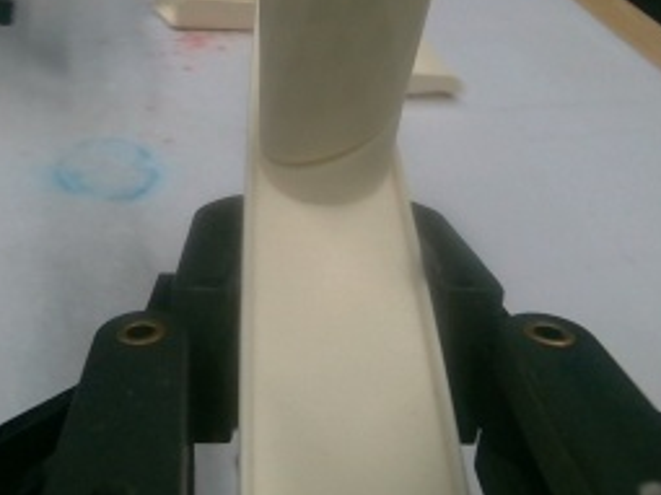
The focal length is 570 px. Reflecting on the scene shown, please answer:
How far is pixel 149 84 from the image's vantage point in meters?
0.312

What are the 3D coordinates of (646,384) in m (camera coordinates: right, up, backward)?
(0.126, -0.055, -0.243)

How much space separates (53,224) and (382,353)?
0.202m

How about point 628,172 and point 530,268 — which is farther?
point 628,172

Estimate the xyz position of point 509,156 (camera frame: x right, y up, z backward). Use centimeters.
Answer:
(9.9, 5.1, -32.7)

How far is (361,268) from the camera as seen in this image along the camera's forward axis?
89 mm

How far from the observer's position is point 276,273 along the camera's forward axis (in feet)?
0.285

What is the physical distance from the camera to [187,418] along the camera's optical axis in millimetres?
60

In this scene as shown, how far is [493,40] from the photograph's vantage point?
418 millimetres

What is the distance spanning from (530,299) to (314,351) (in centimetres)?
20.2

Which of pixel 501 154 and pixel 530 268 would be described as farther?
pixel 501 154

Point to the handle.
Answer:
(340, 34)

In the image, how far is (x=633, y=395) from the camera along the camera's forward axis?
0.065 metres

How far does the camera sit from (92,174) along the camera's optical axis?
0.258 m

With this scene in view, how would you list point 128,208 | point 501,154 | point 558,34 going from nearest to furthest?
point 128,208, point 501,154, point 558,34

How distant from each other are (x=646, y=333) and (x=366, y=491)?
233 mm

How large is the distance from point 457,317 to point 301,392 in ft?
0.081

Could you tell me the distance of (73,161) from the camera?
262 mm
